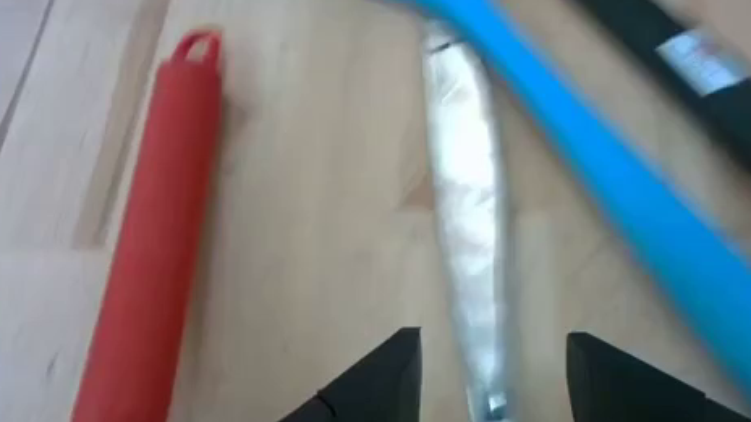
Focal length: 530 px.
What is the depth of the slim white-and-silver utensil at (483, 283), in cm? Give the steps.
Real size ≈ 1.6 cm
Edges: (449, 287), (509, 281)
Size in the image = √((509 − 449)² + (287 − 281)²) = 60 px
Depth = focal length × real size / size in the image = 530 × 1.6 / 60 = 14.1 cm
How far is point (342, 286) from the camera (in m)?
0.151
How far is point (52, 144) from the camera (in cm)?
17.2
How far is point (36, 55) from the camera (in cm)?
18.5
